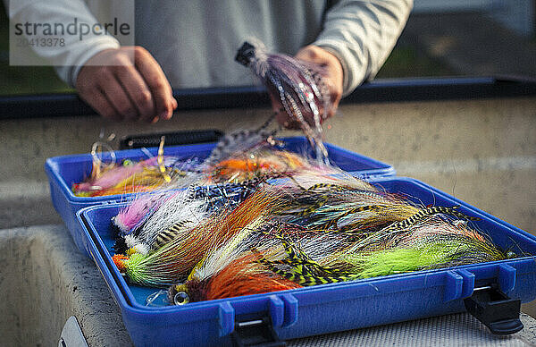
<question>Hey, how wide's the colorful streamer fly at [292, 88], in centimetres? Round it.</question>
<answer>6cm</answer>
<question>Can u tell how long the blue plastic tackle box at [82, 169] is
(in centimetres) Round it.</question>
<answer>36cm</answer>
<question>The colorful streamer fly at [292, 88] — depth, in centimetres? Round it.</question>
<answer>96cm</answer>
